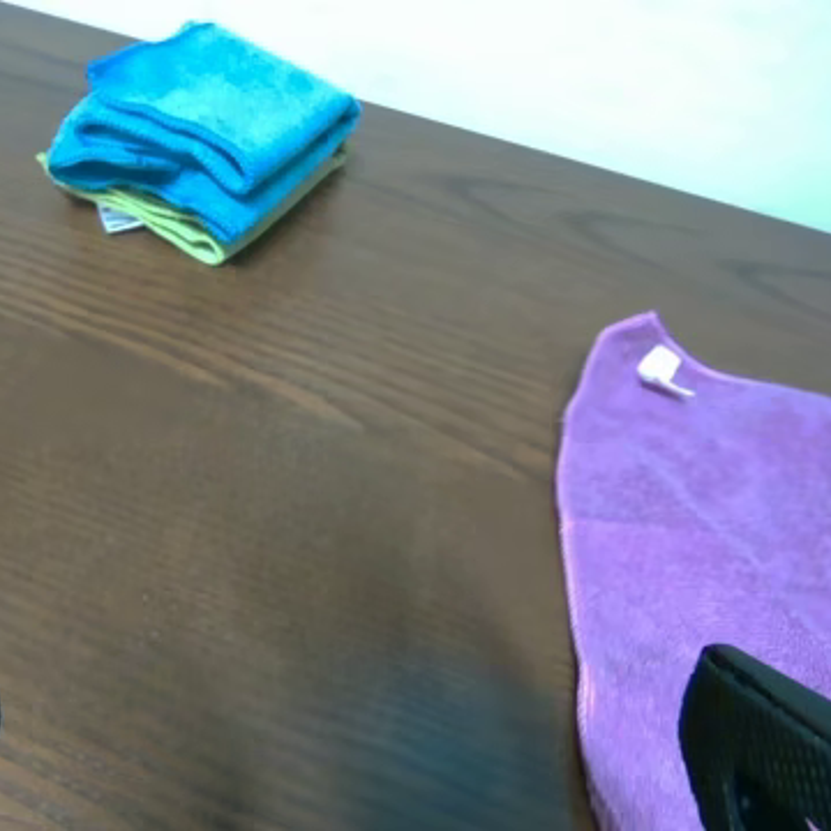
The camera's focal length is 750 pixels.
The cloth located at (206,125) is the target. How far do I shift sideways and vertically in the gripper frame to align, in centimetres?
6.0 cm to the left, then 4.0 cm up.
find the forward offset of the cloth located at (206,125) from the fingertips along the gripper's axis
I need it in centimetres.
Roughly 30.6 cm.
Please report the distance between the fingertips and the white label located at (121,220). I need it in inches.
Roughly 13.7 in.
